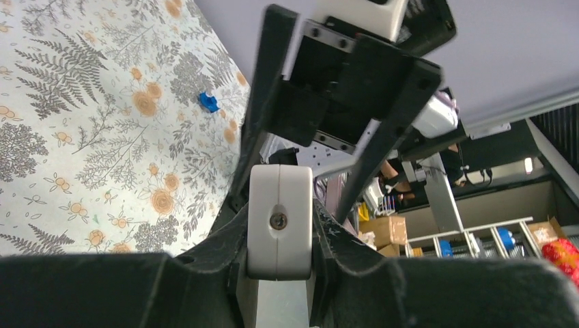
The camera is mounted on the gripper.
Question: Of the point at column 332, row 265 and the point at column 346, row 190, is the latter farther from the camera?
Answer: yep

Question: Estimate how far from the lens the point at column 523, row 38 is. Give it in cm.
Answer: 69.4 cm

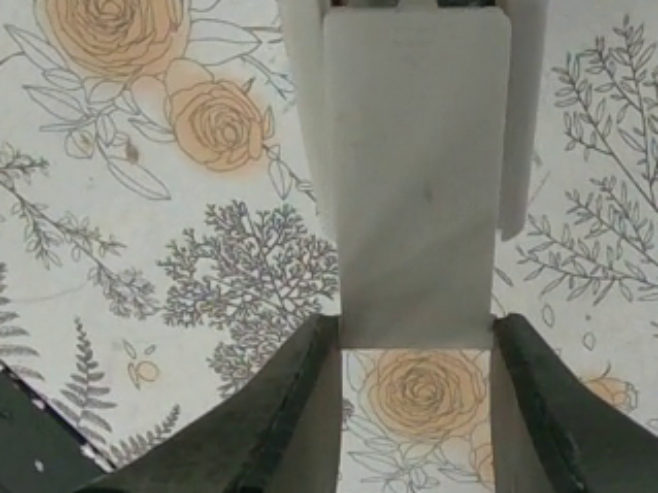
Question: Of the point at column 446, row 456 and the point at column 419, row 188, is the latter farther from the camera?
Answer: nope

Question: Estimate how far from the lens the point at column 81, row 133 is. Give it in cm.
Answer: 26.2 cm

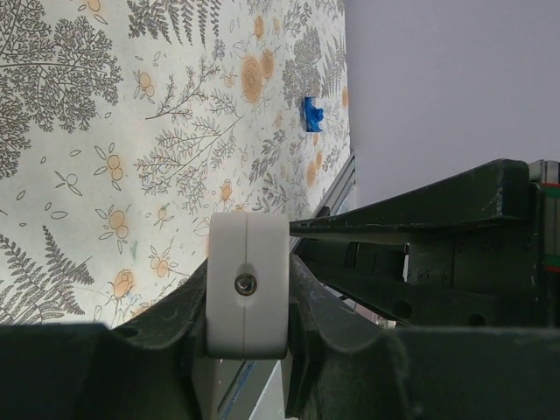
Question: Of the point at column 454, row 291 and the point at column 56, row 248, is the latter farther from the camera?
Answer: yep

Question: Estimate how far from the lens the point at column 216, row 325 is. Give it in cm.
Answer: 9.3 cm

